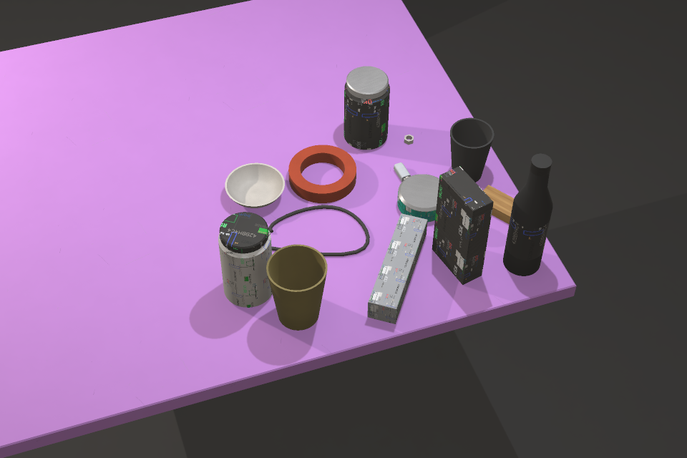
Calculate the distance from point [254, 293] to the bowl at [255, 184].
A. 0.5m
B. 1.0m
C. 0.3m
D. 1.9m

C

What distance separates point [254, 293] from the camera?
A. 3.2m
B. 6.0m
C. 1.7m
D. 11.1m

C

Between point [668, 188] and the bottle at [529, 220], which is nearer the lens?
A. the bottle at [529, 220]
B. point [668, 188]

A

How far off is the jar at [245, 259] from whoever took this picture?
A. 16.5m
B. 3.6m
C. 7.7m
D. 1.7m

D

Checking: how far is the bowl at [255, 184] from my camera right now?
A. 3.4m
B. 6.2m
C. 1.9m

C

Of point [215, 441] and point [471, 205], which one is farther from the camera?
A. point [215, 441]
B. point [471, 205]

A

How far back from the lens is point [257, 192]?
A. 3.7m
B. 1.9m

B

